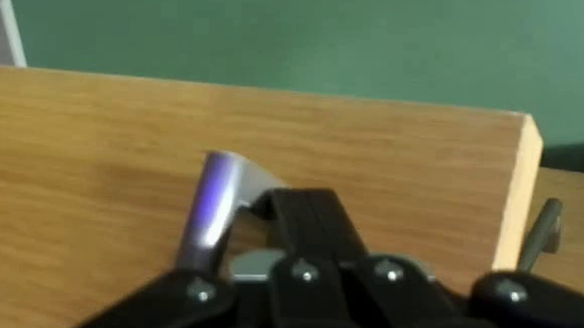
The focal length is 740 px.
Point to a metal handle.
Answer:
(211, 211)

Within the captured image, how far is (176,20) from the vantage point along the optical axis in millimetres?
716

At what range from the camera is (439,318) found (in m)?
0.12

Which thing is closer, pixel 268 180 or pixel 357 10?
pixel 268 180

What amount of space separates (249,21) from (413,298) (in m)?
0.58

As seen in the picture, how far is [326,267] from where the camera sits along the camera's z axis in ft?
0.43

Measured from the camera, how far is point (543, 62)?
595 millimetres

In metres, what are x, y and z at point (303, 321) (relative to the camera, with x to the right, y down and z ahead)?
(0.001, 0.022, 0.108)

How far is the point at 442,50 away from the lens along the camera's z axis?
62.0 centimetres

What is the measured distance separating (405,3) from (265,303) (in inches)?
20.41

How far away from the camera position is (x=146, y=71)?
763 mm

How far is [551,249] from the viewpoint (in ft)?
1.70

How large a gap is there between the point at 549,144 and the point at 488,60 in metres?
0.08

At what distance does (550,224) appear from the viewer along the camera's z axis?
1.665 feet

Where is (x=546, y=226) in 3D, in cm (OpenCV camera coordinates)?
(15.8, 4.0, 50.5)

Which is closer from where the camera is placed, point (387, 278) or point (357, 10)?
point (387, 278)

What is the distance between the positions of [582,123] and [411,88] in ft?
0.42
